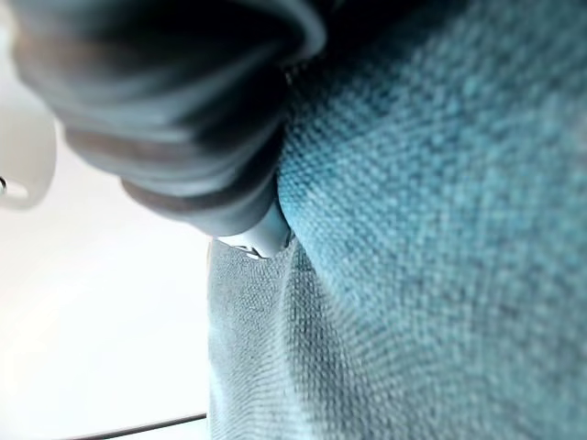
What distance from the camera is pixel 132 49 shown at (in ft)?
0.135

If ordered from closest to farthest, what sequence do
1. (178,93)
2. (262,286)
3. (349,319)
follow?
(178,93), (349,319), (262,286)

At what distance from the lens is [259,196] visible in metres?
0.079

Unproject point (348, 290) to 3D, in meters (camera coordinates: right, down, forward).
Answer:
(0.019, 0.016, 0.081)

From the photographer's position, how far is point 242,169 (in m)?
0.065

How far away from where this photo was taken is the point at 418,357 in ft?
0.230

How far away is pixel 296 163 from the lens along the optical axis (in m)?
0.078

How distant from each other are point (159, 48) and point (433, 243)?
0.199ft

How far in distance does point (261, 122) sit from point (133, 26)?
27 millimetres

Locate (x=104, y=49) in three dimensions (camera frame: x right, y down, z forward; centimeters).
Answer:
(-2.5, -2.6, 4.1)

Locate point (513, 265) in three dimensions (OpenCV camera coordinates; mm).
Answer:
(42, 6, 52)

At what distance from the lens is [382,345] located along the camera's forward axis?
0.252ft

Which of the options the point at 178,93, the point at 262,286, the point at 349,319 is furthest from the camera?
the point at 262,286

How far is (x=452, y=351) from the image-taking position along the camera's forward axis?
0.206ft

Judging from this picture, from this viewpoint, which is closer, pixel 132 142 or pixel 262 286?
pixel 132 142

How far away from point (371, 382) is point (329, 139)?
6.7 centimetres

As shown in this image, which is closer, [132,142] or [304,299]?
[132,142]

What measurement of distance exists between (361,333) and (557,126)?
0.061 meters

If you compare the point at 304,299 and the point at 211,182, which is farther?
the point at 304,299

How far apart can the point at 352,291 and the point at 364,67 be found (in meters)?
0.055

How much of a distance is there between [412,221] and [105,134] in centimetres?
6.3

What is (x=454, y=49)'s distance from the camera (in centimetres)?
5.0

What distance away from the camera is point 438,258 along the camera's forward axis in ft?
0.201
